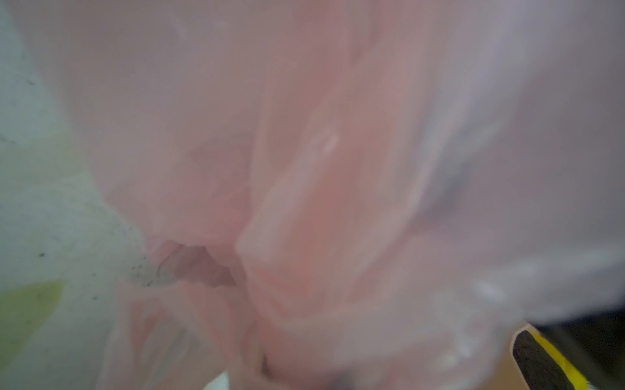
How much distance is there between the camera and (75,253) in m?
0.078

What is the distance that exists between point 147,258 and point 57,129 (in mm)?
59

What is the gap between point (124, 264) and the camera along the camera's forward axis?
86mm

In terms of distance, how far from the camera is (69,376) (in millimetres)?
76

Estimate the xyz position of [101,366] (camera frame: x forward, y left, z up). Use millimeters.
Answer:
(81, 76, -62)

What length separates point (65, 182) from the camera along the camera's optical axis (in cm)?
7.8

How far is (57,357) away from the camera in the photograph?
2.95 inches

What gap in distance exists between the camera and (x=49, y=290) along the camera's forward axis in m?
0.075

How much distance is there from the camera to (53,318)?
7.5 cm

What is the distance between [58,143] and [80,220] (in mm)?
26

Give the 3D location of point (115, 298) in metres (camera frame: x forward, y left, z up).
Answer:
(0.084, 0.073, -0.039)

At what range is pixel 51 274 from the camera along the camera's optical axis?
75 millimetres

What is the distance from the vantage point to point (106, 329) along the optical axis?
83mm

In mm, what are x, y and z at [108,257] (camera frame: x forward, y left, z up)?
(83, 75, -24)
